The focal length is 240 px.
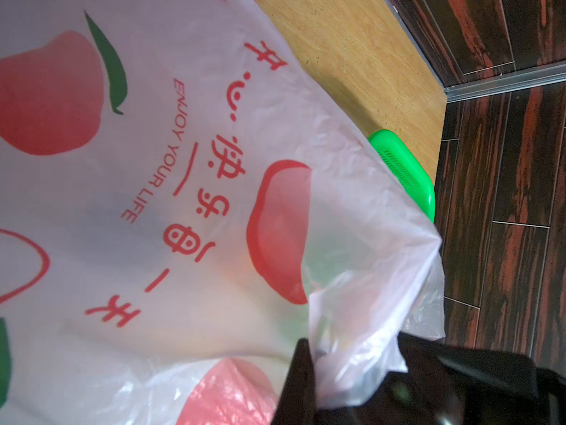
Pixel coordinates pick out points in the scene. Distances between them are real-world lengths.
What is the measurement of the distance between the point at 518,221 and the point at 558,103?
28.5 cm

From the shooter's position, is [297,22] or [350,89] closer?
[297,22]

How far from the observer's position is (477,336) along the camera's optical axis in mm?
576

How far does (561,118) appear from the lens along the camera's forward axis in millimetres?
498

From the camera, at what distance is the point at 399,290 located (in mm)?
76

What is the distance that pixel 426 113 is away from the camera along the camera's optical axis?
1.893 ft

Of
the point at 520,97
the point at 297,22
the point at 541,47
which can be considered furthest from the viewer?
the point at 520,97

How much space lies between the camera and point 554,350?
1.517ft

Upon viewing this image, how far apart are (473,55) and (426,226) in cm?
71.5

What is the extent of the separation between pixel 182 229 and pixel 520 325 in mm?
772

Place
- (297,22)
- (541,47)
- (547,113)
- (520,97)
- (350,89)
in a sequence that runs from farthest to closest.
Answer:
(520,97), (547,113), (541,47), (350,89), (297,22)

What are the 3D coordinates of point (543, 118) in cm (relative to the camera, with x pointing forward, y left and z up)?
(52.3, -65.4, 22.2)

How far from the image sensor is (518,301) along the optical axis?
0.518 meters

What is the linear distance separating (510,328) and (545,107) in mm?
527

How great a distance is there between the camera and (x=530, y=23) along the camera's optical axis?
42.2 cm

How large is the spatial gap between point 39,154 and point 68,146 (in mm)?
15

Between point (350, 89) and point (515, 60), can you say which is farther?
point (515, 60)

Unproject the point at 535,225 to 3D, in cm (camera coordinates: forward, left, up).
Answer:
(51.1, -61.8, -2.8)

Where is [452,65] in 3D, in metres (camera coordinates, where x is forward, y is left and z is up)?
(0.585, -0.450, 0.365)

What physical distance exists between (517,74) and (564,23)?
0.161m

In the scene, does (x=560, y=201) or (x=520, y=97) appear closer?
(x=560, y=201)

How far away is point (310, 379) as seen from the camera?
0.225ft

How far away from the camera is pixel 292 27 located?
31.1cm
